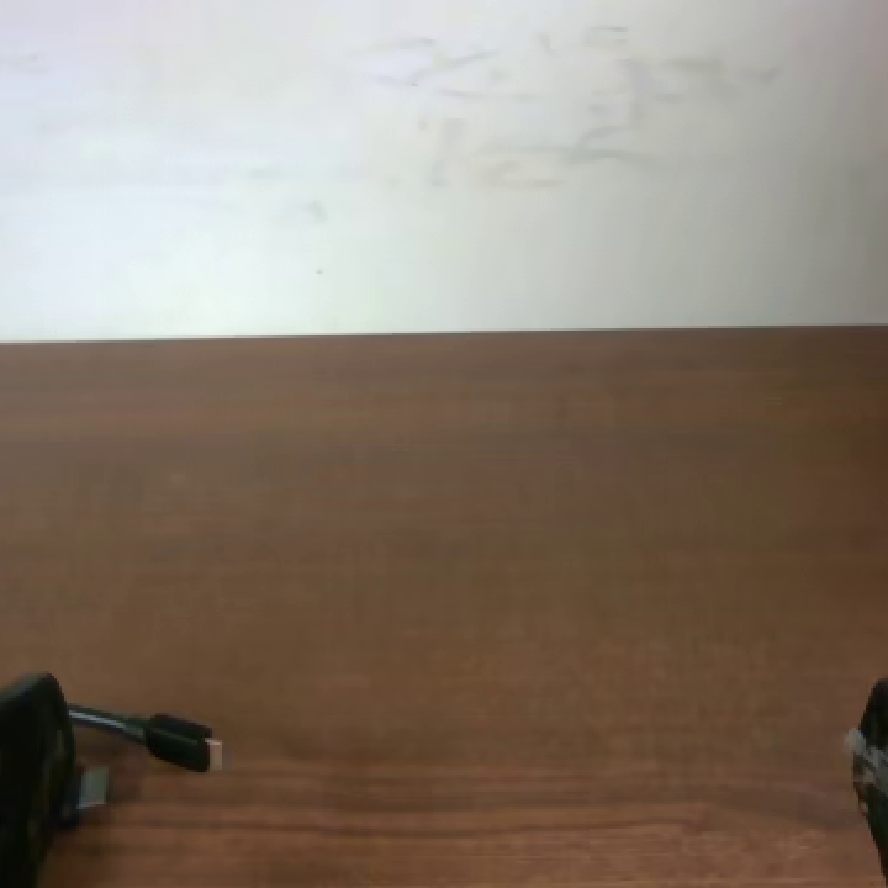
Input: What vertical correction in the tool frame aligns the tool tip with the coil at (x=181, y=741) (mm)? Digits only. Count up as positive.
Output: -147
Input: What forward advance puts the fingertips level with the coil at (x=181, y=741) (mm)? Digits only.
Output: 144
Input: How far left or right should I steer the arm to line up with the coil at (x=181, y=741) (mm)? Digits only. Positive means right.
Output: -103
